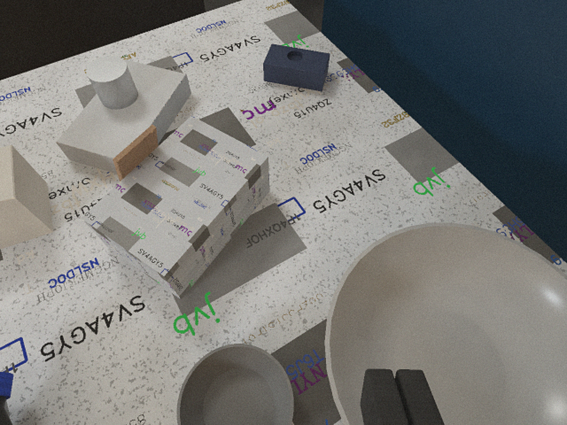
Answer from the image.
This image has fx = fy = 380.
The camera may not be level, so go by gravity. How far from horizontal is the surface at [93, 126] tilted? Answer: 0°
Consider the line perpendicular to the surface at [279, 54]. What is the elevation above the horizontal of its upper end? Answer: 90°
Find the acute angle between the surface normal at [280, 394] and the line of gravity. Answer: 61°
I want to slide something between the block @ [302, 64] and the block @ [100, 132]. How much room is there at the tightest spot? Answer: 8.1 centimeters
